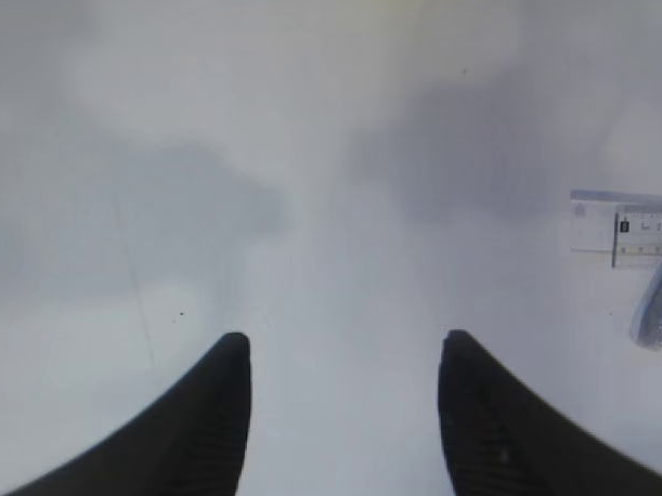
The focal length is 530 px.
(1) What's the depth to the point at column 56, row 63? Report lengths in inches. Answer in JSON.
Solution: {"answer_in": 9.0}
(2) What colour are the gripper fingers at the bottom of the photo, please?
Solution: Dark grey or black
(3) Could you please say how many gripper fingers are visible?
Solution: Two
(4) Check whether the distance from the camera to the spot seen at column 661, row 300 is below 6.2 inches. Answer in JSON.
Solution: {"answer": false}
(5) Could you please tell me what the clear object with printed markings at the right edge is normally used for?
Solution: Measuring lengths
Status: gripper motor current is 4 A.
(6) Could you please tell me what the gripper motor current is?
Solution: The gripper motor current is 4 A.
